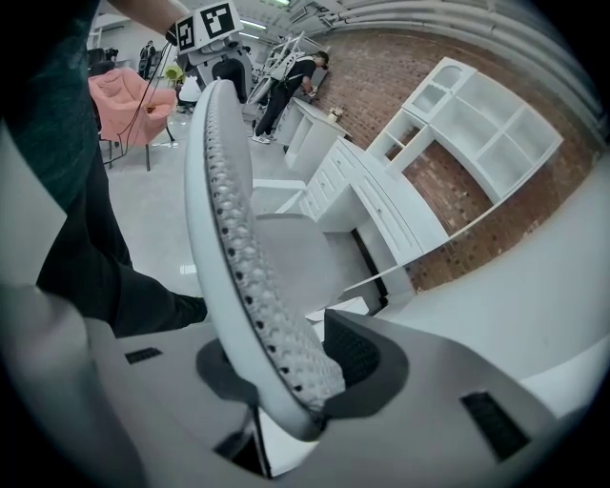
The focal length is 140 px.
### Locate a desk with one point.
[381, 206]

